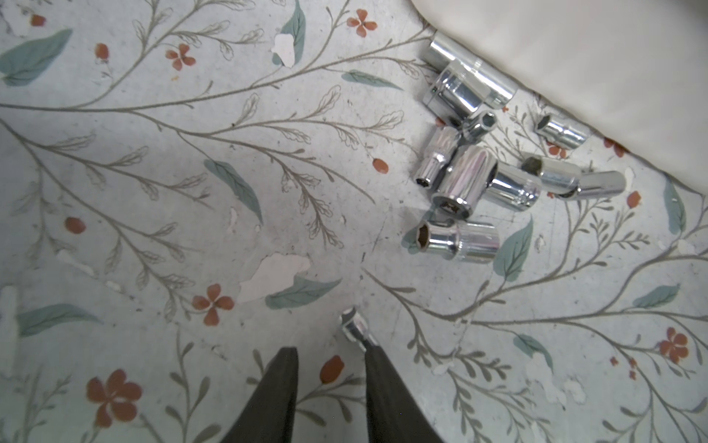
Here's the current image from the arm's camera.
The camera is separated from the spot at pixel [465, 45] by 4.9 in.
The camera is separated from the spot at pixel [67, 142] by 4.1 in.
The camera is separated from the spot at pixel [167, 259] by 3.9 in.
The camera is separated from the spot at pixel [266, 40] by 4.7 in.
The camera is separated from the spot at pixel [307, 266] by 4.1 in.
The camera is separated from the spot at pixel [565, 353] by 4.4 in.
